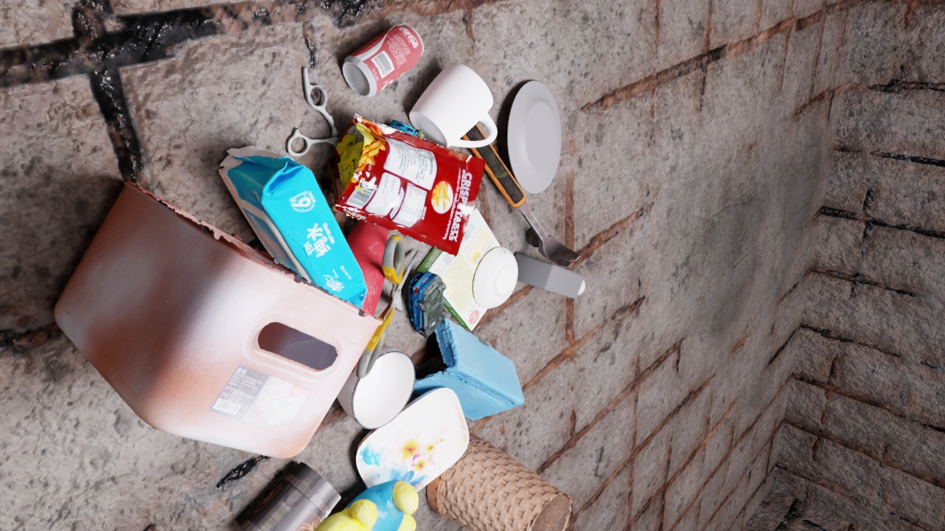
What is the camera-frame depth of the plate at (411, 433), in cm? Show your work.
Edge pixels: (364, 483), (462, 411)
Actual span parallel to the image plane ≈ 19.3 cm
Apparent span = √((462 - 364)² + (483 - 411)²) = 122 px
Focal length ≈ 680 px
Distance from the camera = focal length × actual span / apparent span = 680 × 19.3 / 122 = 107.6 cm
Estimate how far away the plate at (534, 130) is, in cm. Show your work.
Edge pixels: (534, 80), (534, 193)
Actual span parallel to the image plane ≈ 18.3 cm
Apparent span = 193 - 80 = 113 px
Distance from the camera = focal length × actual span / apparent span = 680 × 18.3 / 113 = 110.1 cm
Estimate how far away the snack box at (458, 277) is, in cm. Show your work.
Edge pixels: (478, 209), (469, 330)
Actual span parallel to the image plane ≈ 19.1 cm
Apparent span = √((478 - 469)² + (330 - 209)²) = 121 px
Distance from the camera = focal length × actual span / apparent span = 680 × 19.1 / 121 = 107.3 cm
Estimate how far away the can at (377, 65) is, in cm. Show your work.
Edge pixels: (347, 84), (419, 35)
Actual span parallel to the image plane ≈ 10.6 cm
Apparent span = √((419 - 347)² + (84 - 35)²) = 87 px
Distance from the camera = focal length × actual span / apparent span = 680 × 10.6 / 87 = 82.9 cm
